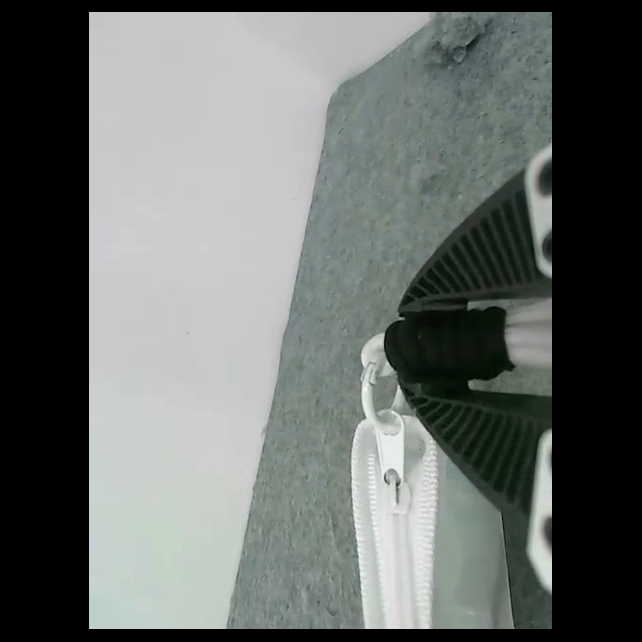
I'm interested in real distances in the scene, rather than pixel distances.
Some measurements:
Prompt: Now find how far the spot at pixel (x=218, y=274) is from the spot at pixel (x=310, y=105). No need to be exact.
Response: roughly 0.31 metres

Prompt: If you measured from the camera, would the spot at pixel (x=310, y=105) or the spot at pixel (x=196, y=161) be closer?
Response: The spot at pixel (x=196, y=161) is nearer.

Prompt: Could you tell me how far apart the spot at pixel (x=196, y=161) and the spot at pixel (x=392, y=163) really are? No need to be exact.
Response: Best guess: 0.24 metres.

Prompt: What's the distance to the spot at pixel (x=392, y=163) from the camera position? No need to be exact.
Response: The depth is 0.51 metres.

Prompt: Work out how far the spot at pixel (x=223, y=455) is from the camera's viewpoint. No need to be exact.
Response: About 0.52 metres.

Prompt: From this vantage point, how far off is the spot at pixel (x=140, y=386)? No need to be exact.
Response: It's about 0.47 metres away.

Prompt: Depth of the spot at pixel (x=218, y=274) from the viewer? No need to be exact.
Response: 0.54 metres, roughly.

